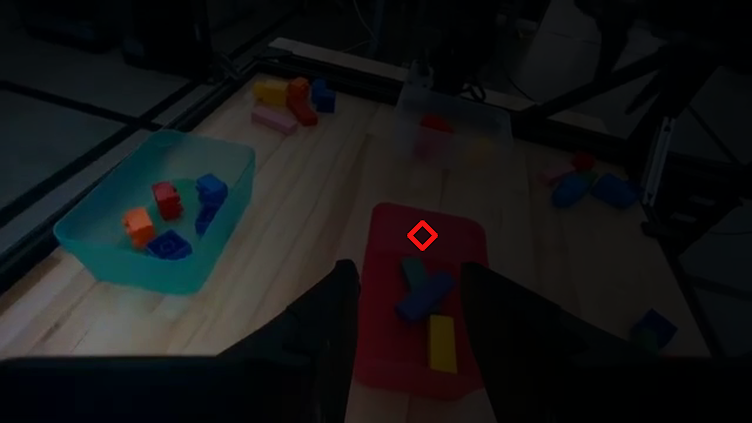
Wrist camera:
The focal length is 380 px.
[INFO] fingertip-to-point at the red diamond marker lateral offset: 0.040 metres right
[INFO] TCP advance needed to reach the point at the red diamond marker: 0.313 metres
